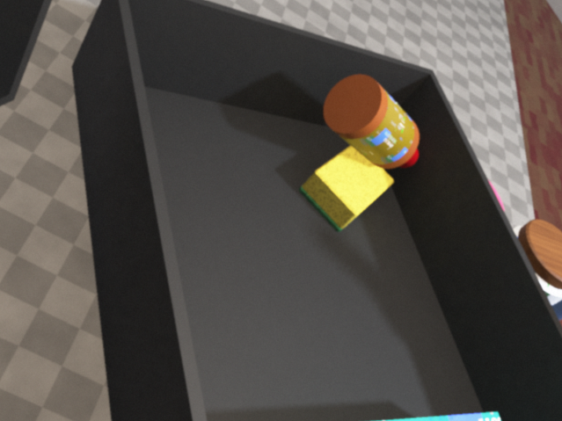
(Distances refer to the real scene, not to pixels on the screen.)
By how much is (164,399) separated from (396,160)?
1.378ft

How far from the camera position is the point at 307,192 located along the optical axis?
73.7 centimetres

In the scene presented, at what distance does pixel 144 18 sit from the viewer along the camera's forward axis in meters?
0.637

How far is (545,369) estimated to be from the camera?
0.644 m

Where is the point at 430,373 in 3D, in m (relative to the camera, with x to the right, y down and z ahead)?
(0.150, 0.164, 0.688)

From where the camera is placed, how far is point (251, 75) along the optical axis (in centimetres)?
73.6

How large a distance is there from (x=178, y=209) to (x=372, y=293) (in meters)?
0.224

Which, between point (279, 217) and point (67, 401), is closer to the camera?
point (67, 401)

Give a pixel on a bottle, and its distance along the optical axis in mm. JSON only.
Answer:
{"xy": [372, 122], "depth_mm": 678}

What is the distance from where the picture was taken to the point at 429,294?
0.760m

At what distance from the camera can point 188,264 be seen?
605 mm

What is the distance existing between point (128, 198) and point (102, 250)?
0.062 meters

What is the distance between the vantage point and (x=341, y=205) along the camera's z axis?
72.0 cm

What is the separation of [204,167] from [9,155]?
0.191 metres

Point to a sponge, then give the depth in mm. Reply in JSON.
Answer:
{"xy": [345, 187], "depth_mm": 730}

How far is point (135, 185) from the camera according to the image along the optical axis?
1.640ft

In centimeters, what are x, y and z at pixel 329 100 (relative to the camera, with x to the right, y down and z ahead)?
(5.0, -11.5, 71.0)

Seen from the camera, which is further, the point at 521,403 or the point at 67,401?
the point at 521,403
